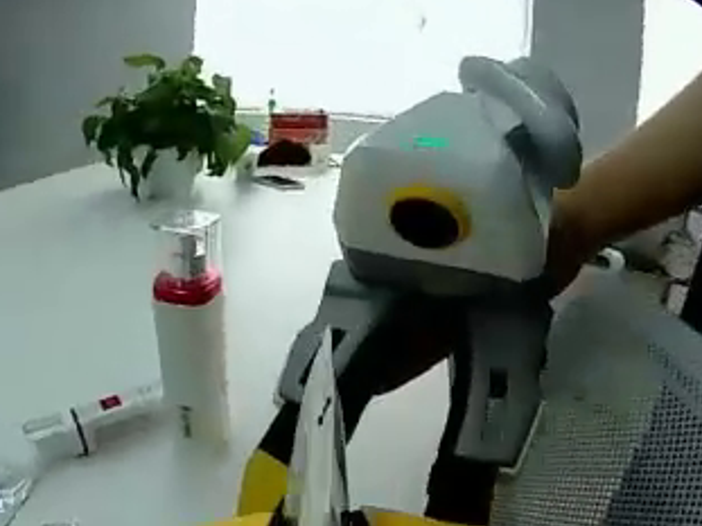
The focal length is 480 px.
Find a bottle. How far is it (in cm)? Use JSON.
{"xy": [186, 283], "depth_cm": 28.0}
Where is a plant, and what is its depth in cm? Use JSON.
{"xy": [181, 114], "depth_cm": 94.8}
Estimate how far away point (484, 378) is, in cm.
15.9
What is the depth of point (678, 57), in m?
1.851
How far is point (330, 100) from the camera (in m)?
2.418
